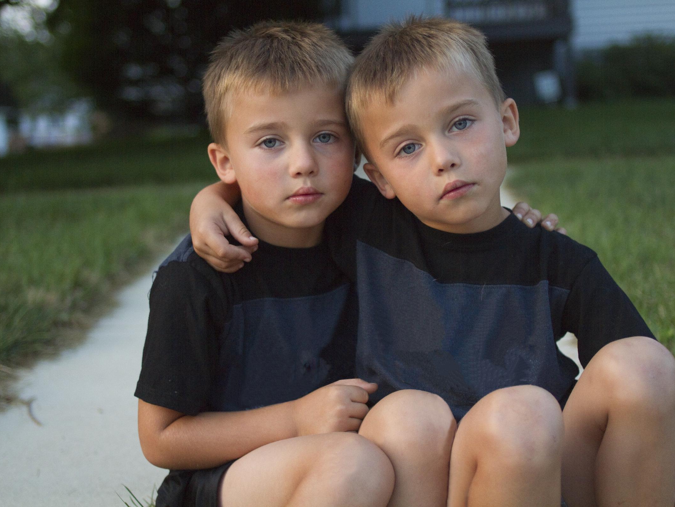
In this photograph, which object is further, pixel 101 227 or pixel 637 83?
pixel 637 83

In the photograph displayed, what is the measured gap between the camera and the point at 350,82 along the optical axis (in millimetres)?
1555

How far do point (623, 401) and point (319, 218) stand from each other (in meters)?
0.72

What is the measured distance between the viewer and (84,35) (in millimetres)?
14560

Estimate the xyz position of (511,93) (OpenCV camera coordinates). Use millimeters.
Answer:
(3646, -3338, 14312)

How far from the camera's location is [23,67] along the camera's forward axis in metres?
29.5

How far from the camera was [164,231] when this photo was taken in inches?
174

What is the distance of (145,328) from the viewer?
114 inches

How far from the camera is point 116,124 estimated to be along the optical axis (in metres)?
17.5

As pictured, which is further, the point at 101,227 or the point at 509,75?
the point at 509,75

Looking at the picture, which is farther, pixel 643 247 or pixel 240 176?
pixel 643 247

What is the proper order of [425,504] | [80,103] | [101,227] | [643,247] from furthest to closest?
[80,103]
[101,227]
[643,247]
[425,504]

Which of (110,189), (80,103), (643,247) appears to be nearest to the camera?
(643,247)

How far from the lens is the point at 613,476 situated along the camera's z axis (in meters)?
1.22

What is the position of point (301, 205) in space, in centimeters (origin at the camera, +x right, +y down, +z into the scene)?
(-8, -11, 151)

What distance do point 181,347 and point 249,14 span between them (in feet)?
42.2

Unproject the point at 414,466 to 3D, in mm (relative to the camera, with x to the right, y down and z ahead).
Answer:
(141, 387, 1249)

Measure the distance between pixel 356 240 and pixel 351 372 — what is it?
32cm

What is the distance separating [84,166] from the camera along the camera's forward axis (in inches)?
363

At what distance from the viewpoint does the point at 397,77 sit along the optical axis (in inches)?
57.6

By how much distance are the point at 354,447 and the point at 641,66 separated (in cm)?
1522

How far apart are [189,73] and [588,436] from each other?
14.9 meters

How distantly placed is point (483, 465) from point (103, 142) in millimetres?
15351
